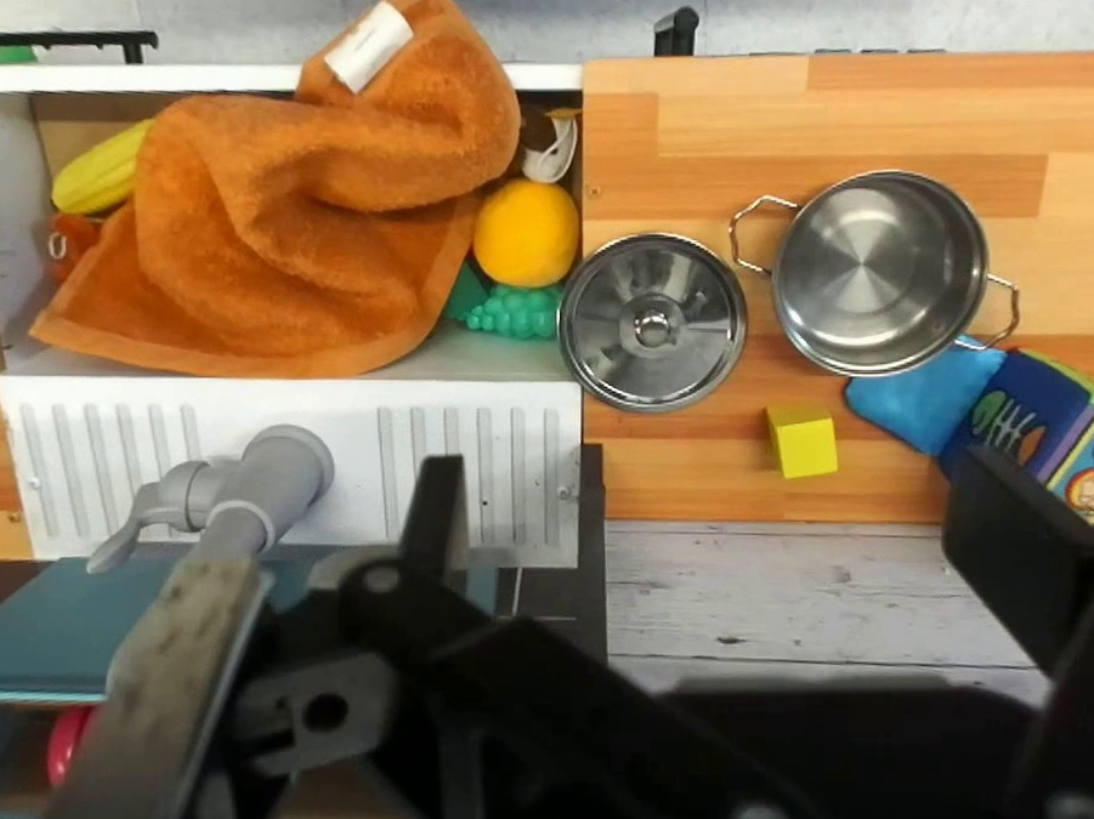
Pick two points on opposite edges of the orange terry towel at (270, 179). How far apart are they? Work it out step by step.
Actual size ≈ 17.1 cm
Endpoints: (159, 114), (451, 285)
Size in the image = sqrt((451 - 159)^2 + (285 - 114)^2) = 338 px
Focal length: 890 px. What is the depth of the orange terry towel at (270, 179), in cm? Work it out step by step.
Distance from the camera = focal length * actual size / size in the image = 890 * 17.1 / 338 = 45.0 cm
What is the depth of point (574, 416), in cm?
47.0
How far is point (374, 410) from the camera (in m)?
0.474
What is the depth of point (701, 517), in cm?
49.1
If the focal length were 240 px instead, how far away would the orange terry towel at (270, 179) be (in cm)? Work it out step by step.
Distance from the camera = focal length * actual size / size in the image = 240 * 17.1 / 338 = 12.1 cm
